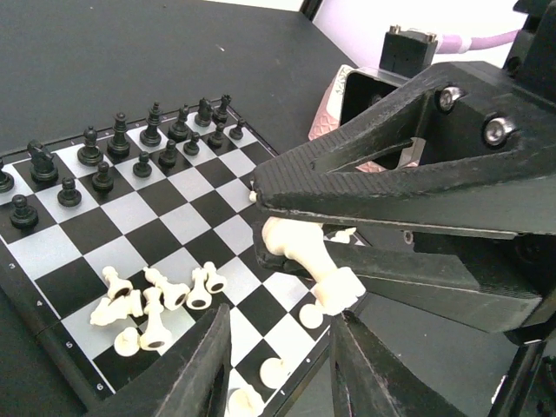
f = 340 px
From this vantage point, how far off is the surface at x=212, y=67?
47.4cm
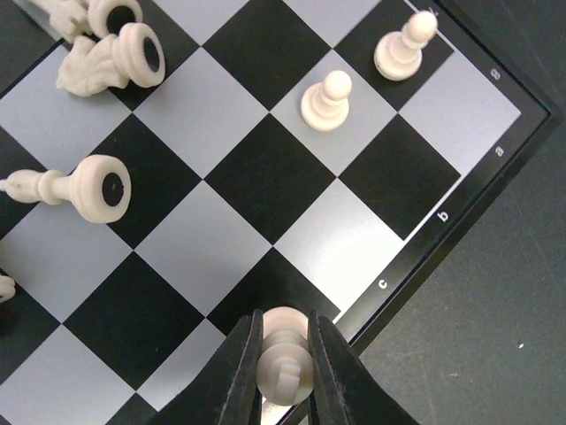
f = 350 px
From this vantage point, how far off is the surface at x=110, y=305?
10.9cm
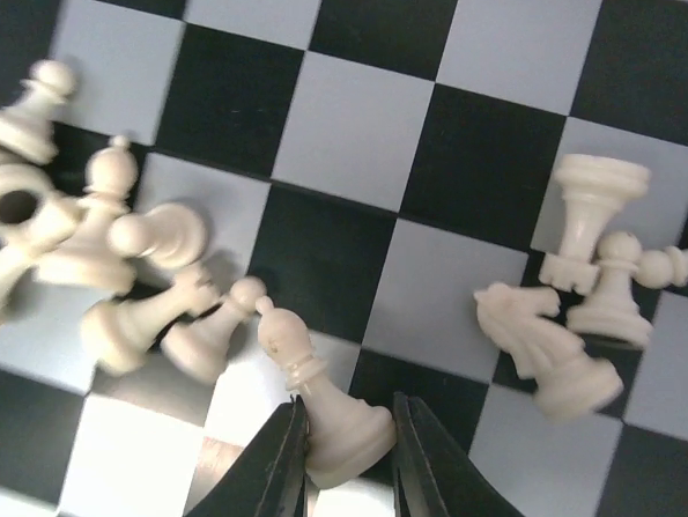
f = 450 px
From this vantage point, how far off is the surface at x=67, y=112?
11.2cm
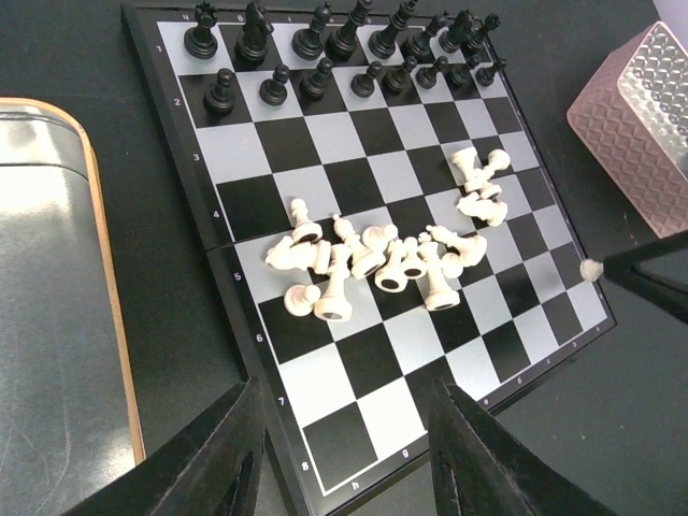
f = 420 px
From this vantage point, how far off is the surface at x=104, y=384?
18.0cm
